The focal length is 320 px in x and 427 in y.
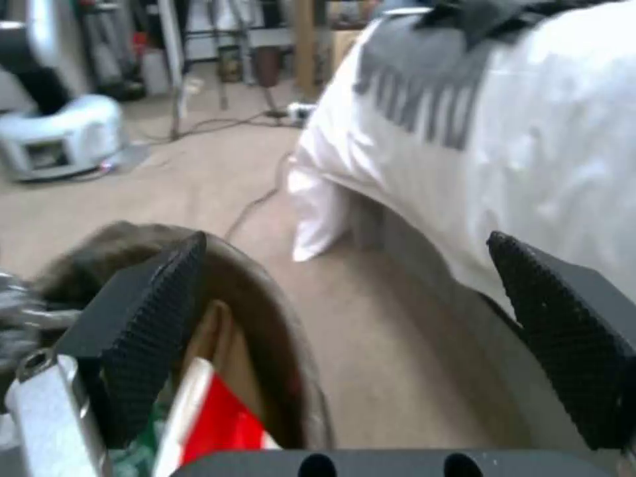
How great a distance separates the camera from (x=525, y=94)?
0.412m

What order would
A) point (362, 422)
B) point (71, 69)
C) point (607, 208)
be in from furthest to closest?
point (71, 69) → point (362, 422) → point (607, 208)

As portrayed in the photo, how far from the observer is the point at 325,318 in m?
0.866

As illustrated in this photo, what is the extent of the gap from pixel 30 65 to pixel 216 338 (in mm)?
1617

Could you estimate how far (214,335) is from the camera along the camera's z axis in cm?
28.7

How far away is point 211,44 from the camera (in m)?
3.149

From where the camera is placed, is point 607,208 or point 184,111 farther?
point 184,111

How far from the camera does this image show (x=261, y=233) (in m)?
1.168

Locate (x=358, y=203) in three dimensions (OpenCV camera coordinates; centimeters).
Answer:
(11.5, -8.2, 101.7)

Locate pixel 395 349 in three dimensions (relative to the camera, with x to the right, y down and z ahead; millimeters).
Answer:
(178, 203, 790)

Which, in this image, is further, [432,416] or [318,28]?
[318,28]

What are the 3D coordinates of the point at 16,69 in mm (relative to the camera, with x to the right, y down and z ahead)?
(-1238, -513, 1303)

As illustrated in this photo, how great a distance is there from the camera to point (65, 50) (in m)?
1.441

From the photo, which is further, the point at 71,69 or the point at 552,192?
the point at 71,69

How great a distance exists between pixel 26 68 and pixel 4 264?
0.656 meters

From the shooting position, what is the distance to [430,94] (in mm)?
577

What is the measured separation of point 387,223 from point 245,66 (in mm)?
2253

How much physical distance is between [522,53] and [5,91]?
9.294 ft

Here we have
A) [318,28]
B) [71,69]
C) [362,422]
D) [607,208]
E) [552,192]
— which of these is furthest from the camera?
[318,28]

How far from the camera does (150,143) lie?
5.967ft

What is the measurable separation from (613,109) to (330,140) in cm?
64.5

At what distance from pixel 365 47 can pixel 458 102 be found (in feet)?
1.156

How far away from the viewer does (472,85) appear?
1.608ft
